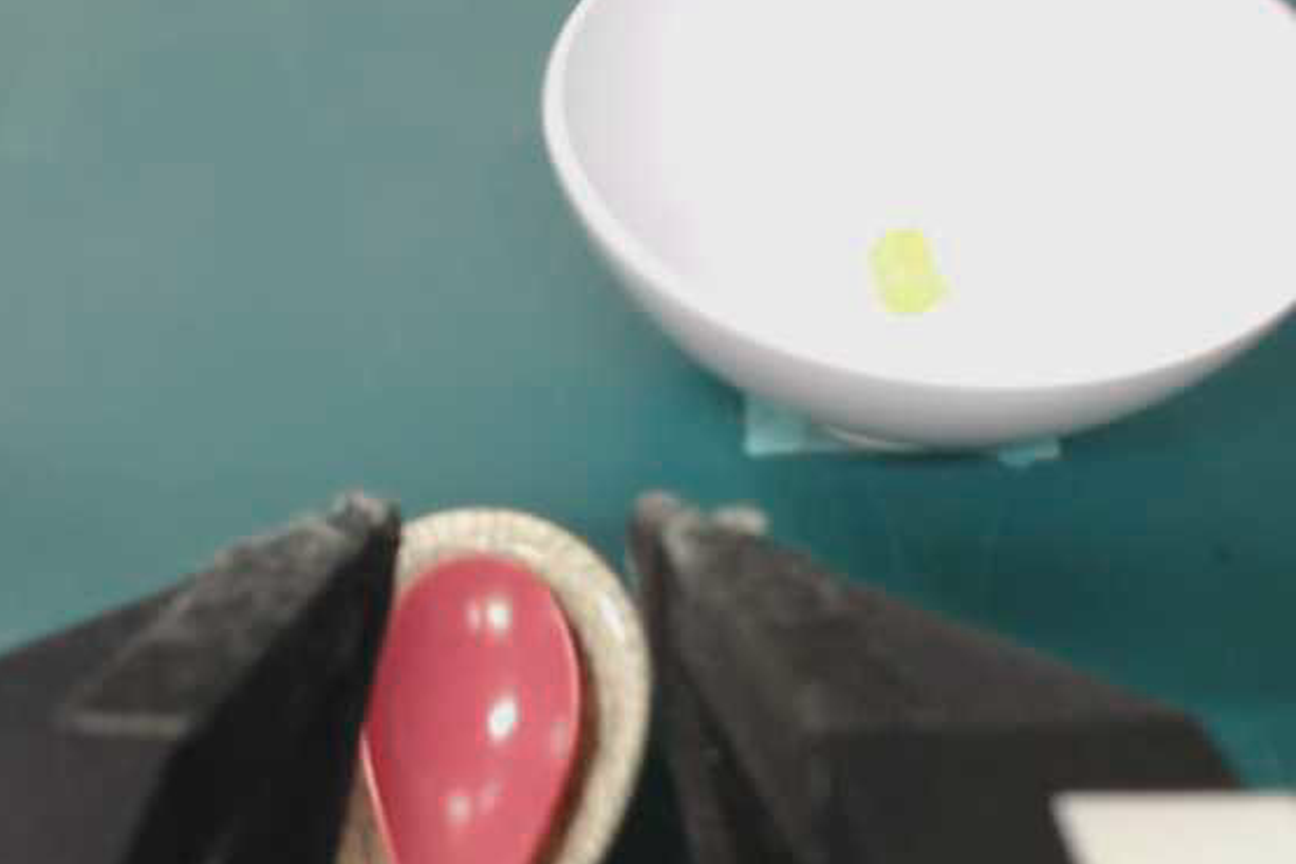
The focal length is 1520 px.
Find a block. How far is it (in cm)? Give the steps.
Position in the image: (905, 273)
Opposite edges: (907, 229), (907, 313)
Apparent size = 313 - 229 = 84 px
Actual size: about 1.9 cm
Depth = focal length * actual size / apparent size = 1520 * 1.9 / 84 = 34.4 cm
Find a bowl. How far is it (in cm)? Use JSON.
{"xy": [1017, 43], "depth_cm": 35.5}
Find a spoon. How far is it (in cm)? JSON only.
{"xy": [476, 727], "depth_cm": 25.9}
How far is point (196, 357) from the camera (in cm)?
34.9
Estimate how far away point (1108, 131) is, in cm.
34.6
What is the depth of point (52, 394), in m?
0.343
